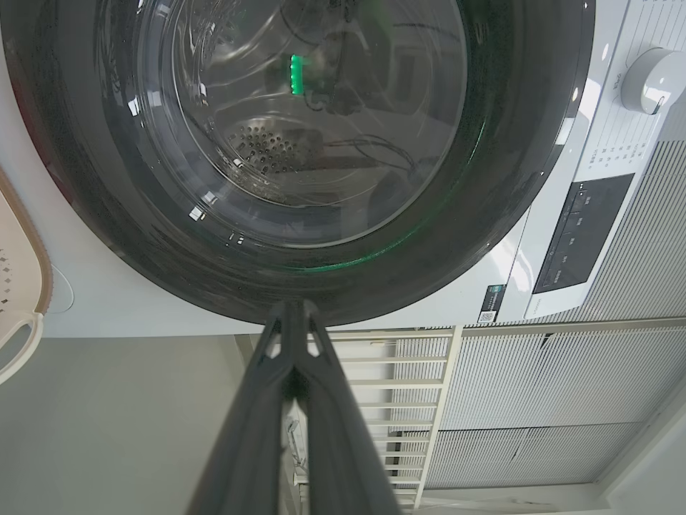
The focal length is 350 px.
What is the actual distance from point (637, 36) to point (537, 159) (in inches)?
6.11

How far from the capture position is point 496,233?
0.367 m

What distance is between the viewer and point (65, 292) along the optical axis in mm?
409

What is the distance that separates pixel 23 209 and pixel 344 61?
38.9 centimetres

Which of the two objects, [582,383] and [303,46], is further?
[582,383]

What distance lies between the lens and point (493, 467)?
7.537 feet

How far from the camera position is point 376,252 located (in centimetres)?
41.8

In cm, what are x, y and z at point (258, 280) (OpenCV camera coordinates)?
(-10.5, 2.8, 42.0)

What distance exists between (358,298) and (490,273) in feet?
0.634

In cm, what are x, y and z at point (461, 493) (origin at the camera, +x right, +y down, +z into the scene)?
(84.0, 167.6, 243.4)

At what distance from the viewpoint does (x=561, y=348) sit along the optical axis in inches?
68.84

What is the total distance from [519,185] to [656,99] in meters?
0.150

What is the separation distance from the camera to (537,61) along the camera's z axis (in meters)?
0.297

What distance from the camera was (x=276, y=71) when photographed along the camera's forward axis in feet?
1.126

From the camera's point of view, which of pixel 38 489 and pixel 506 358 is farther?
pixel 506 358

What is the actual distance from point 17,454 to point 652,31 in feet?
3.194

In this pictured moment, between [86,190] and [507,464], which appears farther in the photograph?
[507,464]

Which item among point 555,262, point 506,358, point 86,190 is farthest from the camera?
point 506,358

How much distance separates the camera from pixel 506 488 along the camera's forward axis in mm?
2438

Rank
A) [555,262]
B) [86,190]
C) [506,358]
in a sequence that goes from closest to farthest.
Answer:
[86,190]
[555,262]
[506,358]

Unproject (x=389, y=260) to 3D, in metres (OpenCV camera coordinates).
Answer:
(0.054, 0.004, 0.417)

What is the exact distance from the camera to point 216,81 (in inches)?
13.46

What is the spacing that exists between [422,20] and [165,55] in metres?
0.240
